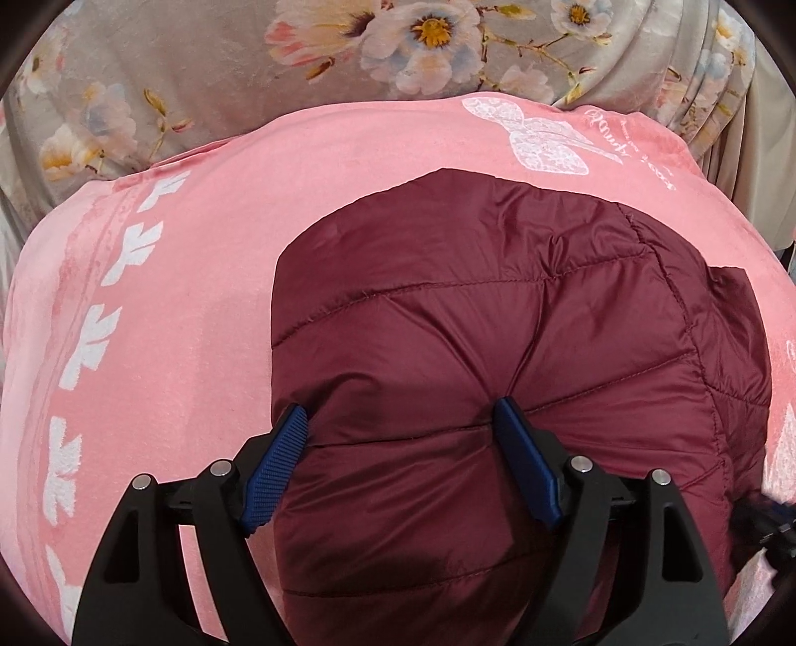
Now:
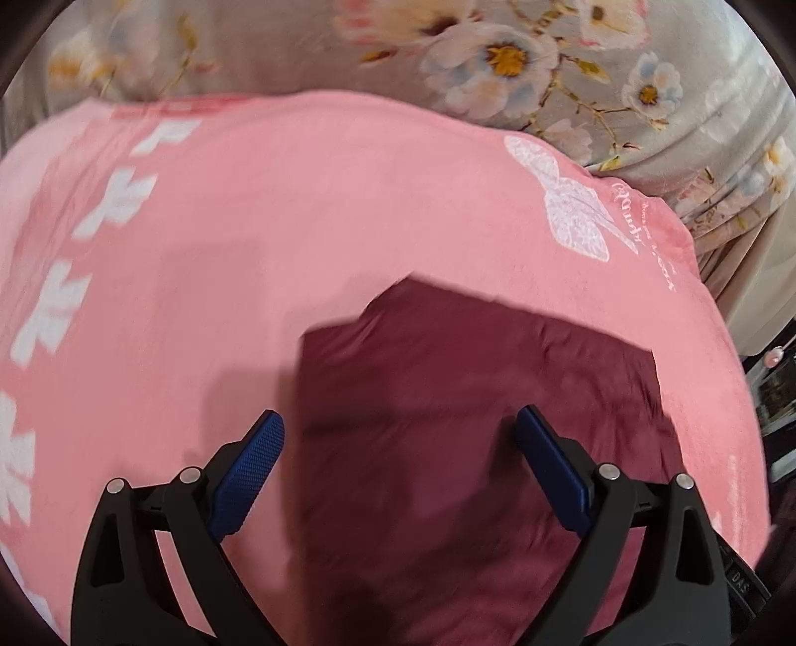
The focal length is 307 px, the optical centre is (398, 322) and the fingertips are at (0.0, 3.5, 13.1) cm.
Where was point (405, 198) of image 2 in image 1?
[368, 172]
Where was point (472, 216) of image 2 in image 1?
[431, 169]
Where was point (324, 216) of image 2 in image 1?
[300, 206]
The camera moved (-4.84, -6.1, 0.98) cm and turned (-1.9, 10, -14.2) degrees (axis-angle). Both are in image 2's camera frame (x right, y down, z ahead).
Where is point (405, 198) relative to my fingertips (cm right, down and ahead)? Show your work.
Same point in image 1: (368, 172)
Lens distortion: too large to triangulate
Depth by eye ≈ 28.6 cm
Right of the camera ≈ 0.7 cm
Down from the camera ≈ -12.4 cm
From the fingertips = (right, down, depth) - fingertips = (0.7, -12.4, 28.6) - (0.0, 3.5, 13.1) = (0.7, -15.9, 15.5) cm
Would closing now pinch that exact spot? no
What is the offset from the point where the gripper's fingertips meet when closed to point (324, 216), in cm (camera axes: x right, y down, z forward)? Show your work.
Same point in image 1: (300, 206)
Lens distortion: too large to triangulate
Depth by eye ≈ 25.6 cm
Right of the camera ≈ -6.5 cm
Down from the camera ≈ -9.5 cm
From the fingertips = (right, down, depth) - fingertips = (-6.5, -9.5, 25.6) - (0.0, 3.5, 13.1) = (-6.5, -13.0, 12.5) cm
Would closing now pinch that exact spot? no
